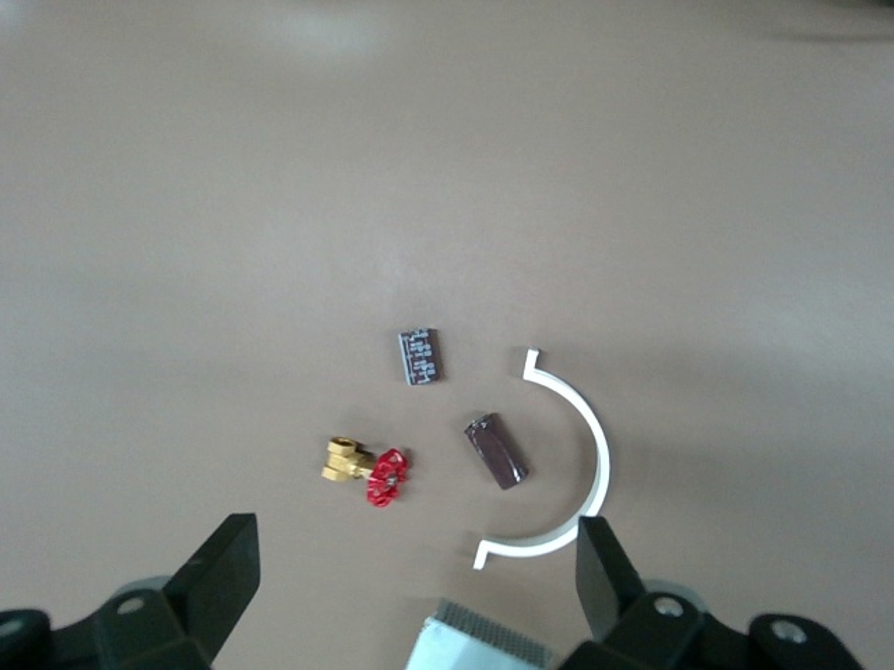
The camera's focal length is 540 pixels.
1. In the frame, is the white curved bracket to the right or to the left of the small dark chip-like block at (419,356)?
Right
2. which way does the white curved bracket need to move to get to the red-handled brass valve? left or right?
Left
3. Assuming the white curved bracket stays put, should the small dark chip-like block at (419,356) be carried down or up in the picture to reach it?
Down
